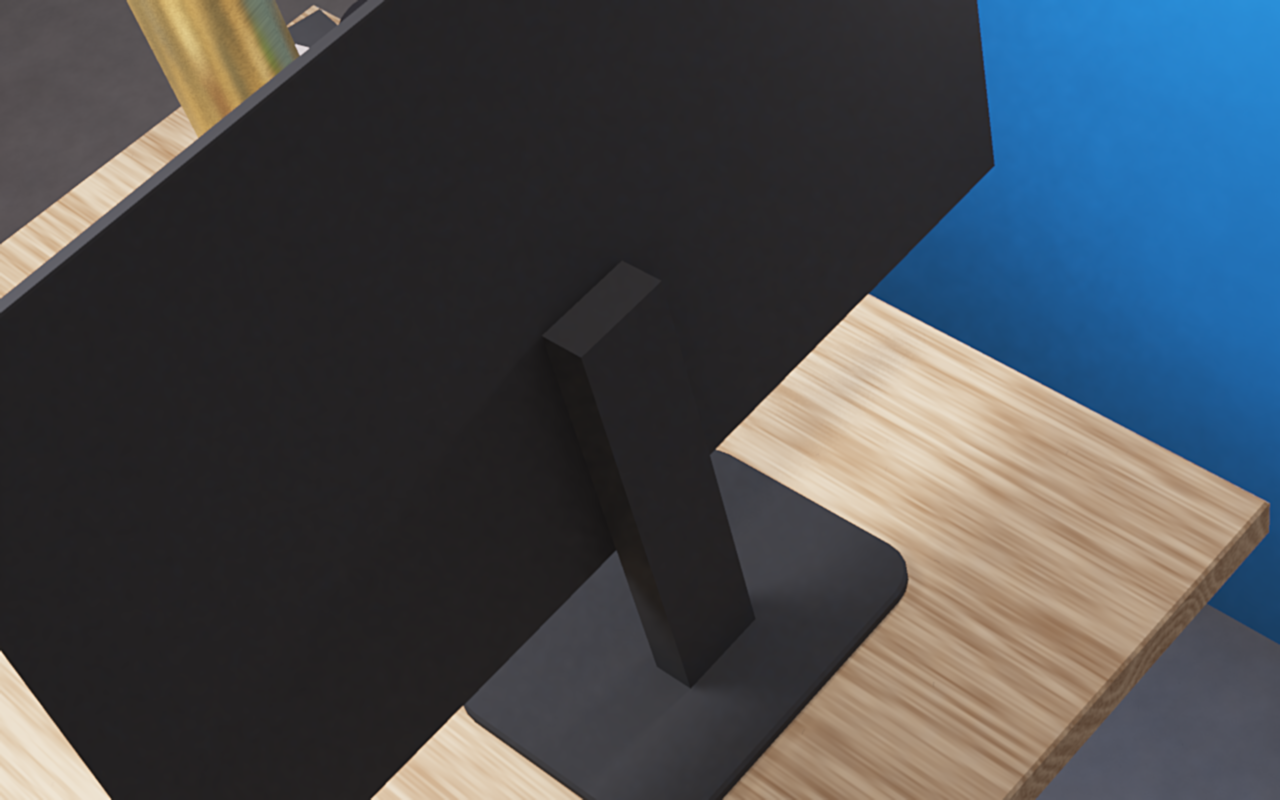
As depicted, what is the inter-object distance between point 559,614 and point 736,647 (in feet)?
0.349

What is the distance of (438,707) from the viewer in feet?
3.406

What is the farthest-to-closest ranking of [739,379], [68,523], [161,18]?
1. [161,18]
2. [739,379]
3. [68,523]

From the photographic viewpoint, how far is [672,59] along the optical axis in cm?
96.4

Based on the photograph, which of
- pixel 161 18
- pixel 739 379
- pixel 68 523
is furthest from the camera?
pixel 161 18

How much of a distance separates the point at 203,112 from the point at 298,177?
51.0 centimetres

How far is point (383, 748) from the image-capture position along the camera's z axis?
3.341ft

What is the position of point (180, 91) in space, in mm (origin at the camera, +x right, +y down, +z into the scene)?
(-279, -187, 1303)

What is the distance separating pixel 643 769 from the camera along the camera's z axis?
1132 millimetres

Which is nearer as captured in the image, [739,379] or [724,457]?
[739,379]

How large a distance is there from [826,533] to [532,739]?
20.2 centimetres

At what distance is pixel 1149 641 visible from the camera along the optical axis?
3.729 ft

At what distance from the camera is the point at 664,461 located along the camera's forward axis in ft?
3.434

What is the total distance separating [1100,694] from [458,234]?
1.452 feet

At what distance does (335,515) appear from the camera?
0.922 m

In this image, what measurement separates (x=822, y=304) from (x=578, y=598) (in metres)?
0.220

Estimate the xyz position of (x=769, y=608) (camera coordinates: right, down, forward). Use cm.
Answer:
(7.1, 11.5, 118.3)

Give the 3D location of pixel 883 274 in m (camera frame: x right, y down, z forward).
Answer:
(0.134, -0.069, 1.182)

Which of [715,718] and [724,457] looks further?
[724,457]

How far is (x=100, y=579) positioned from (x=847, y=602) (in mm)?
472

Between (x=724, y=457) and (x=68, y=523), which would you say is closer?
(x=68, y=523)

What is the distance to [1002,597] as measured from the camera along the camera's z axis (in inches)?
46.04

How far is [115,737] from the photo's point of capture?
877 millimetres
